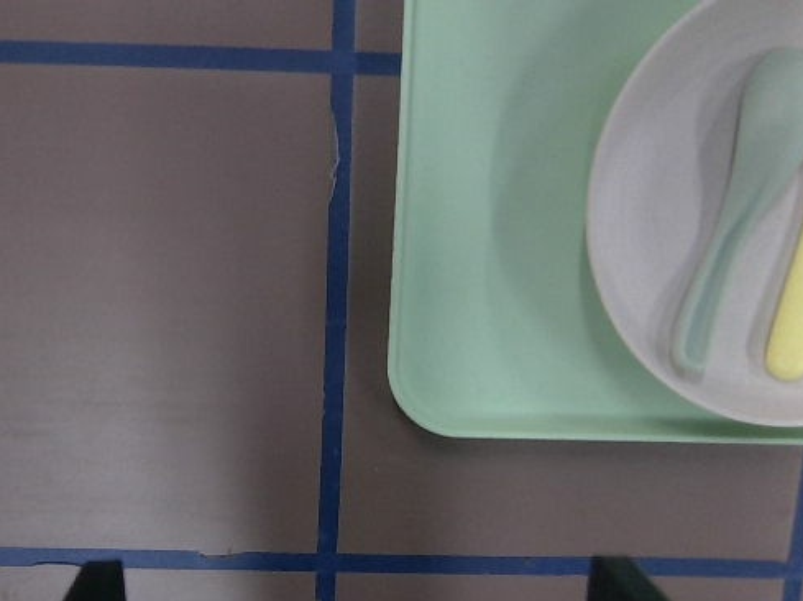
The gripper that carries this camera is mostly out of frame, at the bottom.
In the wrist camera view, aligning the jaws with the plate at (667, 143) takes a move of fourteen centimetres right and eleven centimetres up.
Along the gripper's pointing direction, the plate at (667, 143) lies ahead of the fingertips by twenty-one centimetres.
